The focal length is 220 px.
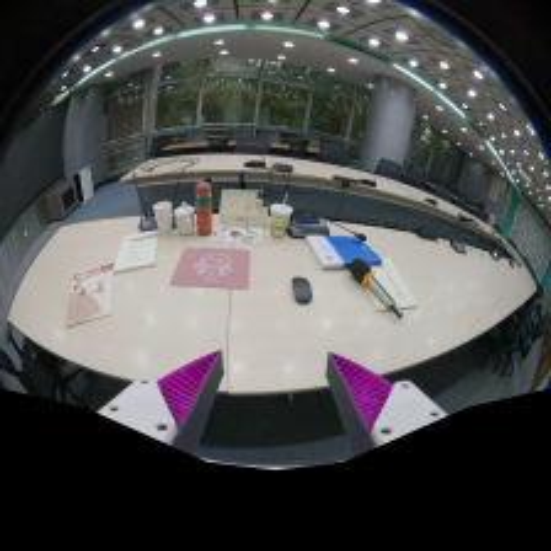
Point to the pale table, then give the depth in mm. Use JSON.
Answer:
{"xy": [247, 333], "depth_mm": 540}

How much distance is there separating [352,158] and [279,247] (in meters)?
5.54

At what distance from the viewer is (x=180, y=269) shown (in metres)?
0.69

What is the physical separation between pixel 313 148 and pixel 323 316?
3.95m

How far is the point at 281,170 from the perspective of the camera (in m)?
1.76

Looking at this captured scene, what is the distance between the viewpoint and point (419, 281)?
2.670 feet

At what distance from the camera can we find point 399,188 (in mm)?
2341

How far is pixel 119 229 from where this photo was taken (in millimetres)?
840

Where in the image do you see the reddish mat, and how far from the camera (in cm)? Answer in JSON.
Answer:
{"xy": [210, 266], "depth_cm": 71.6}

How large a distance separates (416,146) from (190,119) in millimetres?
6426

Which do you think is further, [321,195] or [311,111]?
[311,111]

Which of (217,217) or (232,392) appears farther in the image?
(217,217)

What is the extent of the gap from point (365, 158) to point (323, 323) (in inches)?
171.77

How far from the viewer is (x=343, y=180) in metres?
1.88

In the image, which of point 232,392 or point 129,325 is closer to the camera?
point 232,392

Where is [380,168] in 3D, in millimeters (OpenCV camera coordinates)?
(1863, -1901, 3179)

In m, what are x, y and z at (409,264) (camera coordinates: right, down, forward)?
(0.657, -0.051, 0.911)

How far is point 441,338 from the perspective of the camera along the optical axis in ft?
1.88

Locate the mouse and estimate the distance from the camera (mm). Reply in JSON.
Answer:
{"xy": [303, 291], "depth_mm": 652}

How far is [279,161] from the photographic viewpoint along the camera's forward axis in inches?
85.93
